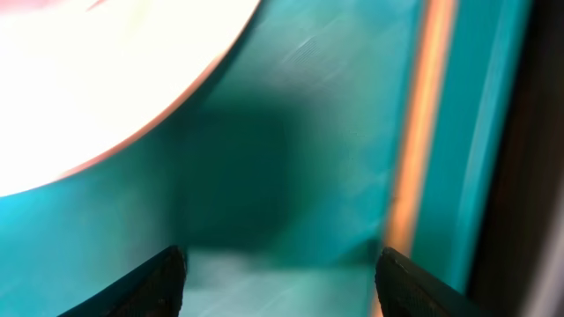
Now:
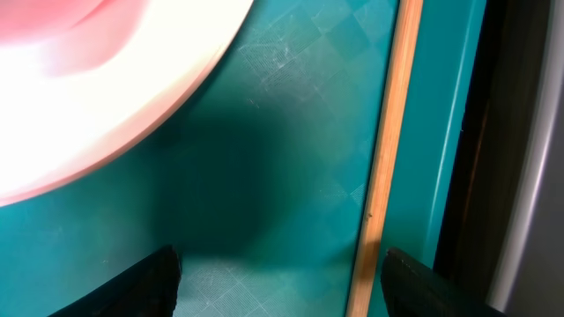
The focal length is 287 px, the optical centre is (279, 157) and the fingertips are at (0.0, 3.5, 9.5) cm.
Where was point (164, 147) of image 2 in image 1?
[182, 132]
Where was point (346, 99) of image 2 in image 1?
[371, 77]
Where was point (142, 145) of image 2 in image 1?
[157, 131]
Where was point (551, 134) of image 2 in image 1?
out of view
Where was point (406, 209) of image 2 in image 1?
[436, 199]
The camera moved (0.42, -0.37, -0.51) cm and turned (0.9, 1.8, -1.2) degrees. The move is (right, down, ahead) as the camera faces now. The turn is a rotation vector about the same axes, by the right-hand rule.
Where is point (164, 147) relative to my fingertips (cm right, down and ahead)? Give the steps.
Match in image 1: (182, 132)
Lens distortion: small
Corrected for the turn = (182, 132) rotated by (-0.9, -1.8, 1.2) degrees = (172, 134)
Disparity in y = 134 - 147 = -13 px
Pixels from centre = 134 - 157 = -23 px
Depth = (focal length × move down - pixels from centre × move ahead) / disparity = (287 × (-0.37) - (-23) × (-0.51)) / (-13) = (-106.19 - 11.73) / (-13) = -117.92 / (-13) = 9.1 cm
Right of the camera = (x - centre x) × depth / focal length = (164 - 279) × 9.1 / 287 = -3.6 cm
Down from the camera = (y - centre y) × depth / focal length = (147 - 157) × 9.1 / 287 = -0.3 cm
From the fingertips = (right, down, depth) - fingertips = (-3.6, -0.3, 9.1) - (0.0, 3.5, 9.5) = (-3.6, -3.8, -0.4) cm
Between the fingers? no
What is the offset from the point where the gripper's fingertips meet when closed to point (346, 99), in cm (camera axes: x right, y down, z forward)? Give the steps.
Match in image 1: (371, 77)
Lens distortion: small
Corrected for the turn = (371, 77) rotated by (-0.9, -1.8, 1.2) degrees = (362, 84)
Disparity in x = 362 - 346 = 16 px
Pixels from centre = 362 - 279 = 83 px
Depth = (focal length × move right - pixels from centre × move ahead) / disparity = (287 × 0.42 - 83 × (-0.51)) / 16 = (120.54 - (-42.33)) / 16 = 162.87 / 16 = 10.2 cm
Right of the camera = (x - centre x) × depth / focal length = (346 - 279) × 10.2 / 287 = 2.4 cm
Down from the camera = (y - centre y) × depth / focal length = (99 - 157) × 10.2 / 287 = -2.1 cm
From the fingertips = (right, down, depth) - fingertips = (2.4, -2.1, 10.2) - (0.0, 3.5, 9.5) = (2.4, -5.6, 0.7) cm
Between the fingers? no
